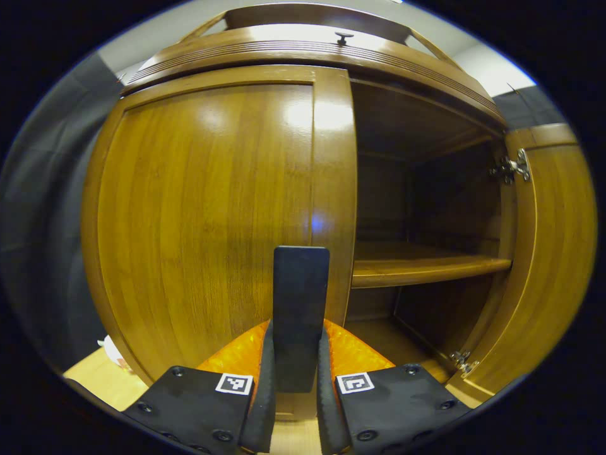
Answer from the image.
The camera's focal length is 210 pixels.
In camera coordinates, the spot at (118, 231) has a depth of 12.7cm.
From the viewpoint of this photo, the spot at (275, 188) is 14.2cm away.
The black upright handle at (299, 297) lies at roughly 10.8cm from the camera.
